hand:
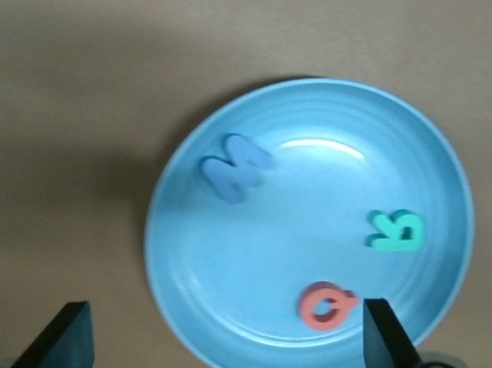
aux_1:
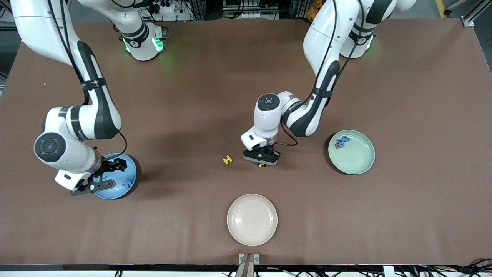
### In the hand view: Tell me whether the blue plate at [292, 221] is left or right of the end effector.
right

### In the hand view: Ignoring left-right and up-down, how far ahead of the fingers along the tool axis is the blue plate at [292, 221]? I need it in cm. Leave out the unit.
12.7

